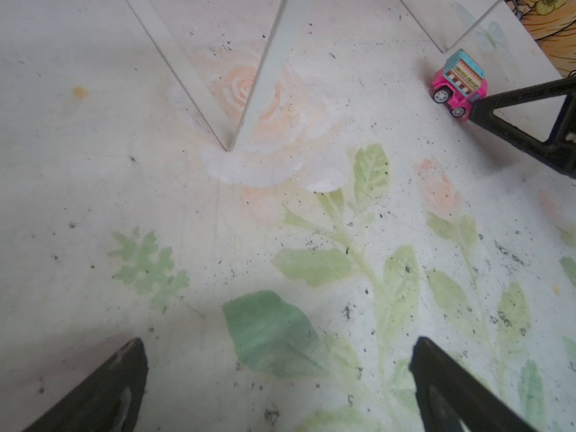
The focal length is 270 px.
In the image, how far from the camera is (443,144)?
0.753 ft

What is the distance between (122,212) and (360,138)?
0.498 ft

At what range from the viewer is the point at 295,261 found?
0.138m

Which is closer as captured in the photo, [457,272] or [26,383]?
[26,383]

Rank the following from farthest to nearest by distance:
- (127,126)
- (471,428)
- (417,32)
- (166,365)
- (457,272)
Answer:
(417,32)
(457,272)
(127,126)
(166,365)
(471,428)

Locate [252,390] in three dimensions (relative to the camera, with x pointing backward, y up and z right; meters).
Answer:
(-0.111, -0.065, -0.015)

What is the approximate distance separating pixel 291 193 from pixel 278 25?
8.2 cm

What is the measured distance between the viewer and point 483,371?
16.5 cm

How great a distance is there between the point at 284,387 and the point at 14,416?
3.50 inches

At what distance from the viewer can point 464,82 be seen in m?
0.231

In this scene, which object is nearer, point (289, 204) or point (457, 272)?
point (289, 204)

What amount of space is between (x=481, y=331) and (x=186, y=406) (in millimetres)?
175

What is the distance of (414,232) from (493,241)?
0.081 meters

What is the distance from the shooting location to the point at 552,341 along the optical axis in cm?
20.1

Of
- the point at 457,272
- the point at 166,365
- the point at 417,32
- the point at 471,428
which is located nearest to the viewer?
the point at 471,428

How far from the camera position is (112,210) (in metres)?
0.111

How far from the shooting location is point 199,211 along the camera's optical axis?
12.6 cm

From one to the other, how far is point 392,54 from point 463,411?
260mm

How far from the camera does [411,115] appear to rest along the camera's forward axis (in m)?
0.224

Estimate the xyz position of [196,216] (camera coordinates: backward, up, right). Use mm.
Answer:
(-125, 0, -43)

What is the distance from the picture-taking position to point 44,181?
0.104 m

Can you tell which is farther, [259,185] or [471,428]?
[259,185]

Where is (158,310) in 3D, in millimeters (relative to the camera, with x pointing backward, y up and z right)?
(-107, -34, -51)
